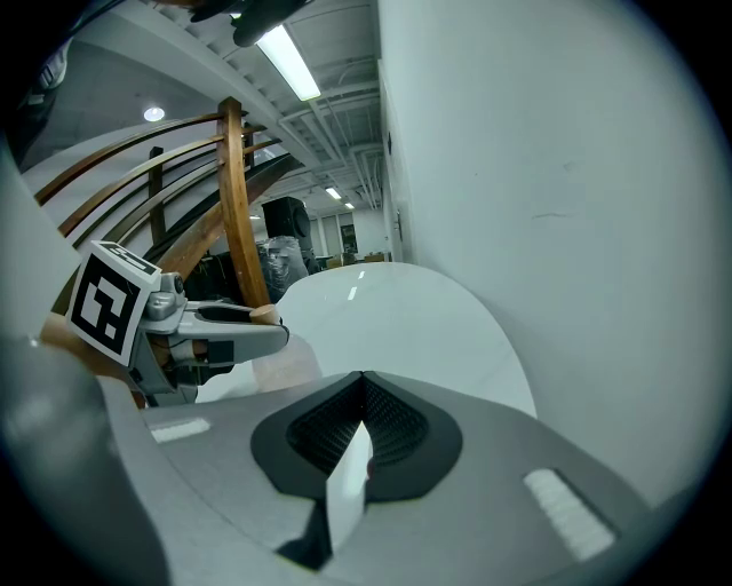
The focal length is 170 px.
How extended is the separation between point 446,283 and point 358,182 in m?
3.55

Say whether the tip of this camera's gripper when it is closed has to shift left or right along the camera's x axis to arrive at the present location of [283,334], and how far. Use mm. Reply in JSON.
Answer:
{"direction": "left", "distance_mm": 77}

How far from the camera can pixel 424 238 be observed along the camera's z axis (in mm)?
727

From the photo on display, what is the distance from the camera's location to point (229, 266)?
1409 millimetres

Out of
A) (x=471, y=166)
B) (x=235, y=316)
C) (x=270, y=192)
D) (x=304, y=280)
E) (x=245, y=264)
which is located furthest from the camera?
(x=270, y=192)

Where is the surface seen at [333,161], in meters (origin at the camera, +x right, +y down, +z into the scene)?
(-0.512, -2.069, 2.418)

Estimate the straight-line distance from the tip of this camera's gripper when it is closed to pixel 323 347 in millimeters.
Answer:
185

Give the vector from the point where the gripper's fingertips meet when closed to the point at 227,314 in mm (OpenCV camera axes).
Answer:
(-152, -25, 63)

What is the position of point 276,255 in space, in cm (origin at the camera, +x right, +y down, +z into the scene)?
(-84.2, -32.3, 152.8)

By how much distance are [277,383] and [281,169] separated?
2391 mm

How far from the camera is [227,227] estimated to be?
100.8 cm

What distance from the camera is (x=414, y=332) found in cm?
27.1

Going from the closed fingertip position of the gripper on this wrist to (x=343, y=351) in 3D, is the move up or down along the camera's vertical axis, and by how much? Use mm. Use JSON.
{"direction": "down", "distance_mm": 42}

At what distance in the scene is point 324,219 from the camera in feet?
12.66

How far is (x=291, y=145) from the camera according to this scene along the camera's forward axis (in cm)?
171.5

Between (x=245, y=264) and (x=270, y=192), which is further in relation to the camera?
(x=270, y=192)

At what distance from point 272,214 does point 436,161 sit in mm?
2350

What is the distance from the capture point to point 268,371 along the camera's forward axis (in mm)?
151

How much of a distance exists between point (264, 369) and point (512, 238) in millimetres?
355

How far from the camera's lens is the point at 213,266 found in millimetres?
1273

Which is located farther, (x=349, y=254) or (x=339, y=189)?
(x=349, y=254)

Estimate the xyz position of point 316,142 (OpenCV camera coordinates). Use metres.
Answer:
(-0.718, -2.171, 2.058)

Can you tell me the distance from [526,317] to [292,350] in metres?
0.30

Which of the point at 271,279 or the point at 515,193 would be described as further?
the point at 271,279

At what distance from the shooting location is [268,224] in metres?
2.17

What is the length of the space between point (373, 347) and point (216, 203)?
1492 millimetres

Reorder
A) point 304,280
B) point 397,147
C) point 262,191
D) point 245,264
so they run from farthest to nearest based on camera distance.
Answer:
1. point 262,191
2. point 245,264
3. point 397,147
4. point 304,280
